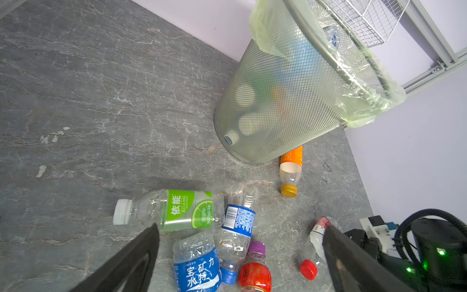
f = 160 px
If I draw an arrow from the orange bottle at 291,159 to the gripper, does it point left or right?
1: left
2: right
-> 1
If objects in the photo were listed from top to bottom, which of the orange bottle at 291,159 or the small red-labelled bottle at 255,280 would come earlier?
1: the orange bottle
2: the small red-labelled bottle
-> 1
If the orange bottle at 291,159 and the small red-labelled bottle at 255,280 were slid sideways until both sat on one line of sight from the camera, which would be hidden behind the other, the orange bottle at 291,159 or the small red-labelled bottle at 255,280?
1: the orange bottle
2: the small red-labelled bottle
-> 1
